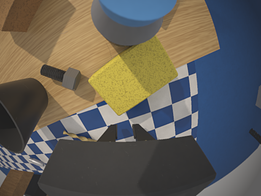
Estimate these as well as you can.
> Robot, is the drill bit under 5 centimeters from your finger tips? True or false?
false
> To get the tool pointing straight at the plug, which way do I go and by how much, in cm? Roughly is fine.
left 21 centimeters and down 14 centimeters
